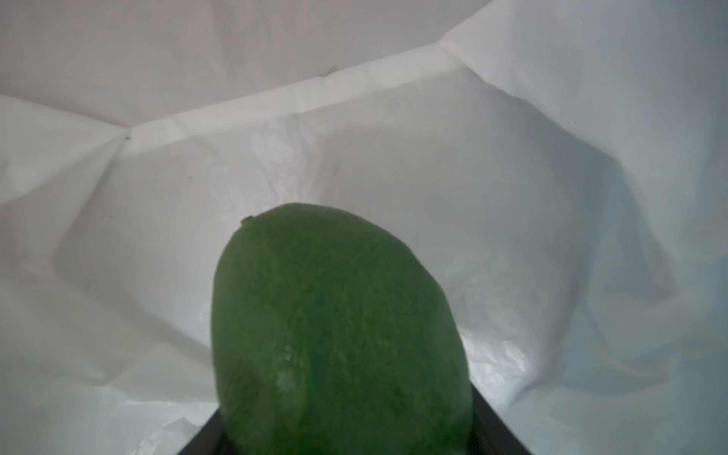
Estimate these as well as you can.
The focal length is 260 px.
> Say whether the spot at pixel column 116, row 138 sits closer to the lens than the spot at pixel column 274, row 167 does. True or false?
false
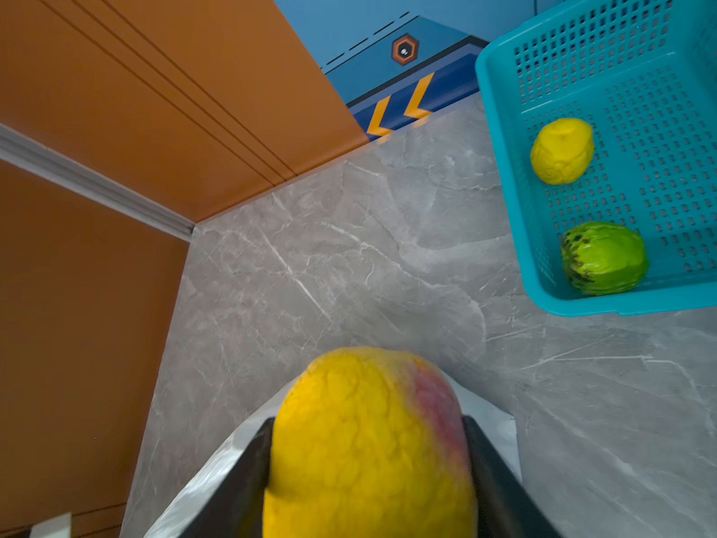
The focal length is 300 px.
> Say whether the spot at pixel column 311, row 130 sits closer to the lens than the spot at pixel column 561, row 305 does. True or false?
false
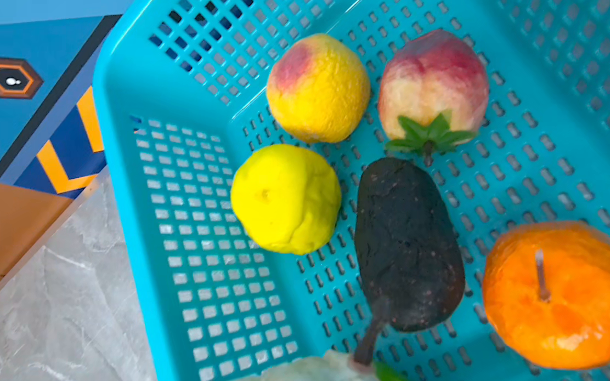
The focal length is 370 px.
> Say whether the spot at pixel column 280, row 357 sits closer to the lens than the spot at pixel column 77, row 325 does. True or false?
true
